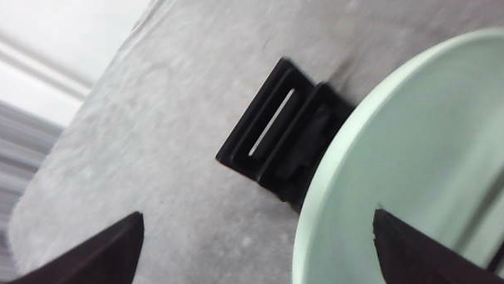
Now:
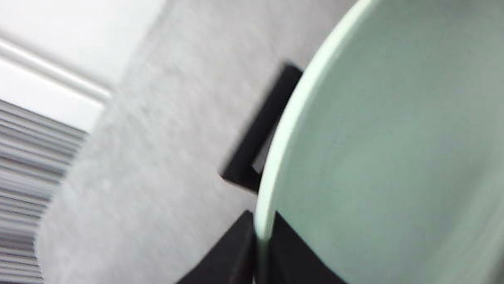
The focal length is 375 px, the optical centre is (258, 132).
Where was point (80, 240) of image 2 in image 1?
[58, 228]
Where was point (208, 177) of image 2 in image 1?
[196, 165]
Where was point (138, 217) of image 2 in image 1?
[123, 204]
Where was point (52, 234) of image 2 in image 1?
[26, 222]
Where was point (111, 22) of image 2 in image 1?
[88, 16]
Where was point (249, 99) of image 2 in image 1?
[239, 94]
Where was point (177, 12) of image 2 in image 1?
[166, 10]
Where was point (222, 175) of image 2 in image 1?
[219, 158]
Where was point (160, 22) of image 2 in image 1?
[148, 18]
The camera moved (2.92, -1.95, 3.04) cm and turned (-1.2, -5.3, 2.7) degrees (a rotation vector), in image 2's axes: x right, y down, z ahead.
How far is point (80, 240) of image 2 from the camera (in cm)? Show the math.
Same point in image 1: (58, 228)
Lens distortion: small
With the camera's turn undone = (58, 228) rotated by (1.2, 5.3, -2.7) degrees = (106, 224)
Shift in x = 106 - 80 = 26 px
Pixels from centre = 106 - 258 = -152 px
Depth = (focal length × move right - pixels from centre × move ahead) / shift = (375 × 2.92 - (-152) × 3.04) / 26 = (1095 - (-462.08)) / 26 = 1557.08 / 26 = 59.9 cm
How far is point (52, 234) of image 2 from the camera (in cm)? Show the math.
Same point in image 1: (26, 222)
Lens distortion: small
With the camera's turn undone = (26, 222) rotated by (1.2, 5.3, -2.7) degrees = (76, 219)
Shift in x = 76 - 52 = 24 px
Pixels from centre = 76 - 258 = -182 px
Depth = (focal length × move right - pixels from centre × move ahead) / shift = (375 × 2.92 - (-182) × 3.04) / 24 = (1095 - (-553.28)) / 24 = 1648.28 / 24 = 68.7 cm
